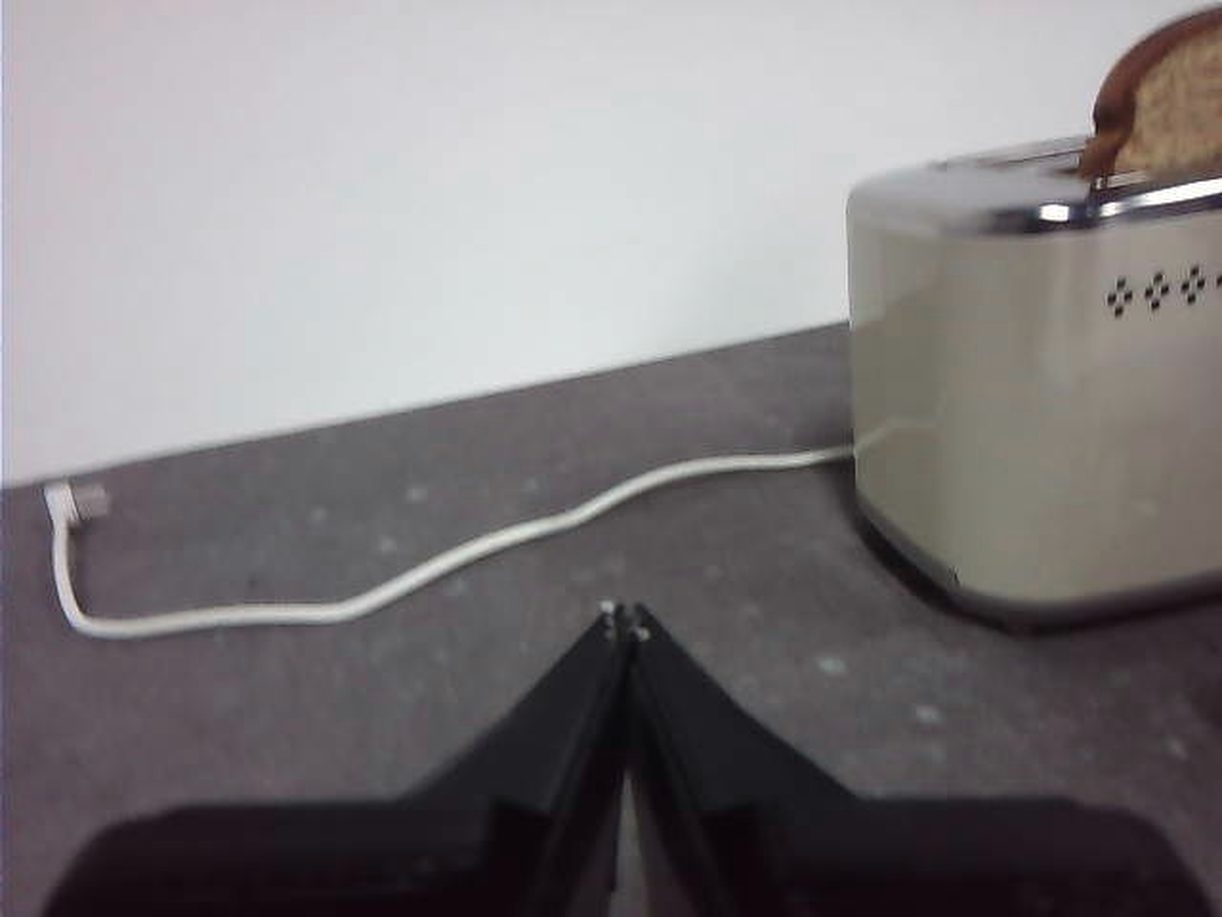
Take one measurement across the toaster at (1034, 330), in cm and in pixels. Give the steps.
True size ≈ 22.3 cm
Endpoints: (1034, 146), (1034, 623)
Size in the image = 623 - 146 = 477 px
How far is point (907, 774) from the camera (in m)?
0.308
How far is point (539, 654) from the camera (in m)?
0.405
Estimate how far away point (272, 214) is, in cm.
69.1
